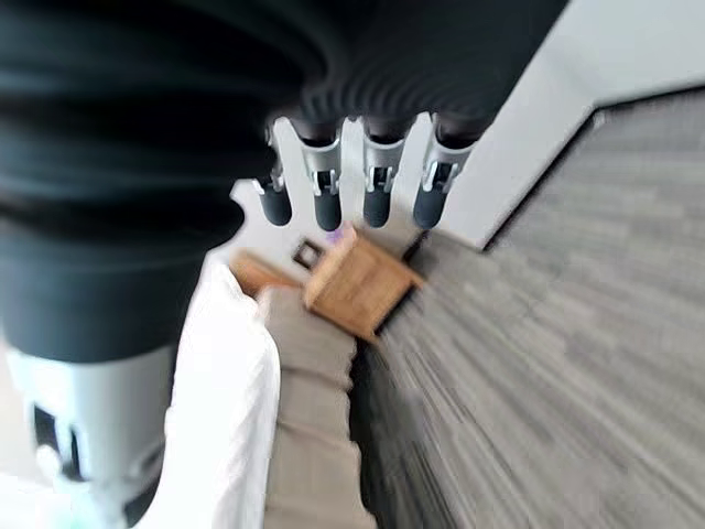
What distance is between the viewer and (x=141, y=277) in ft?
0.234

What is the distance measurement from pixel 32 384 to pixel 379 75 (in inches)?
4.12

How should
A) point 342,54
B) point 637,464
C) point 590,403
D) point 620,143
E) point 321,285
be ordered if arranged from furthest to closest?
point 321,285 > point 620,143 > point 590,403 > point 637,464 > point 342,54

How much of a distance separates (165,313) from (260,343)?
976mm

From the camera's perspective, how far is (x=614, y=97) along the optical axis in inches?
43.05

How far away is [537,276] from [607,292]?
0.231 meters

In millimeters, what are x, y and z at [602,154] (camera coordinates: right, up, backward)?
(829, 396, -1084)

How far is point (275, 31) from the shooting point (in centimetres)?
5.7

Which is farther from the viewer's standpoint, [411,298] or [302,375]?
[411,298]

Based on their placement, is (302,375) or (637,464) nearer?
(637,464)

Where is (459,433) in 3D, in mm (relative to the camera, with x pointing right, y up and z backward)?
(344, -422, -969)

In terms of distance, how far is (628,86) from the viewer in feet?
3.307

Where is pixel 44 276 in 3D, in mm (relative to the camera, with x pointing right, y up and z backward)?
(-54, 1, -65)

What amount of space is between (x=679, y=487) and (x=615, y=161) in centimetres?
88.0

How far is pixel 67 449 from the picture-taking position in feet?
0.282

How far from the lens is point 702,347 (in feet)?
1.984

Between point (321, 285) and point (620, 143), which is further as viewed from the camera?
point (321, 285)

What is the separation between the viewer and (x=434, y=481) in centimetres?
95.2

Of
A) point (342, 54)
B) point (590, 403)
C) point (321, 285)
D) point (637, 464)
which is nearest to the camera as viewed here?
point (342, 54)

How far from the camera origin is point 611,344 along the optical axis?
0.748 metres

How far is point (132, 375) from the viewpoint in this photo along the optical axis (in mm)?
82

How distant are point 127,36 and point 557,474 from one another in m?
0.915
